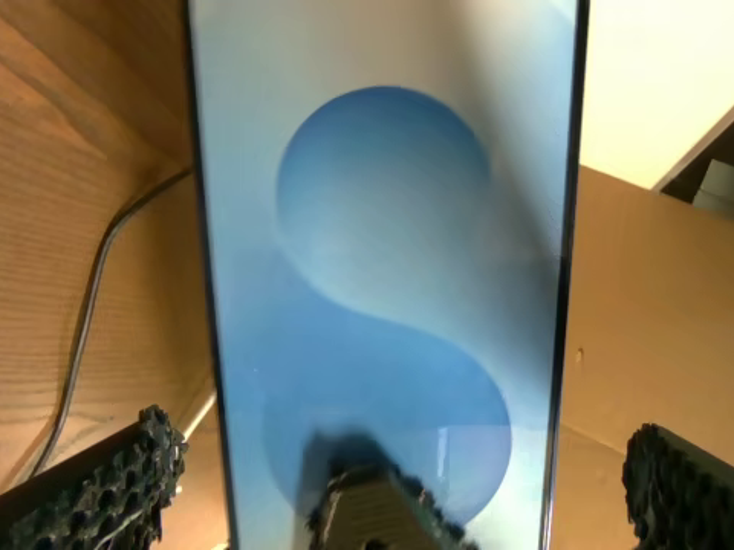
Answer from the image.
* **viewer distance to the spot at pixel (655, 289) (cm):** 74
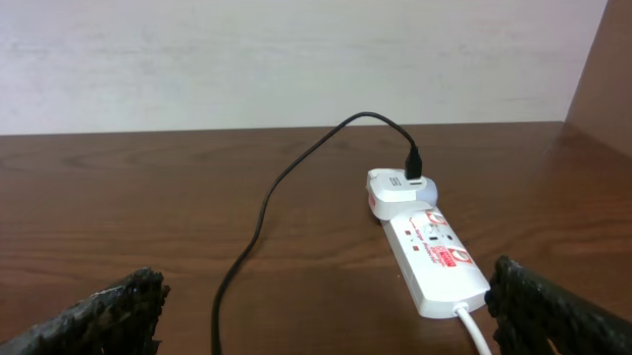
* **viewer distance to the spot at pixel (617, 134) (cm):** 57
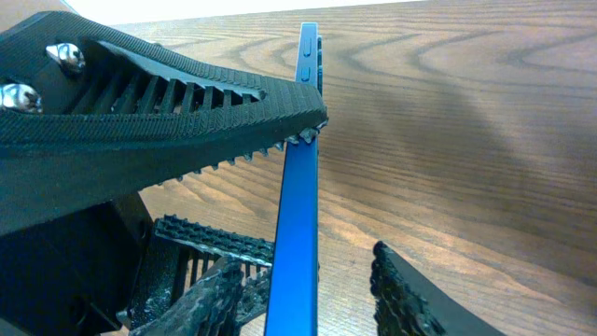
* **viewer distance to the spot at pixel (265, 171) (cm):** 39
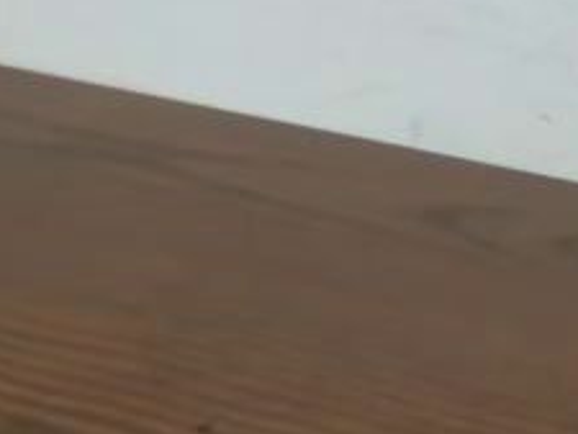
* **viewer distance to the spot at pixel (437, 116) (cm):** 62
